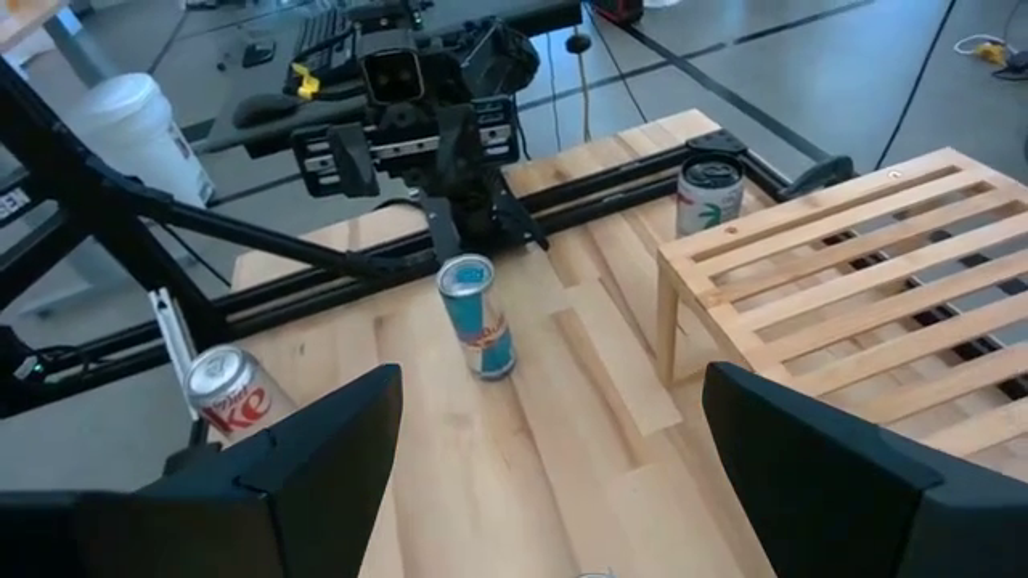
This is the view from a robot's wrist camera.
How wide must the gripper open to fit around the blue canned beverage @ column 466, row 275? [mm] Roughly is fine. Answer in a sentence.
The estimated width of the blue canned beverage @ column 466, row 275 is 47 mm.
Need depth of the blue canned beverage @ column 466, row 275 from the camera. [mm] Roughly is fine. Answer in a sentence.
The range from the camera to the blue canned beverage @ column 466, row 275 is 466 mm.
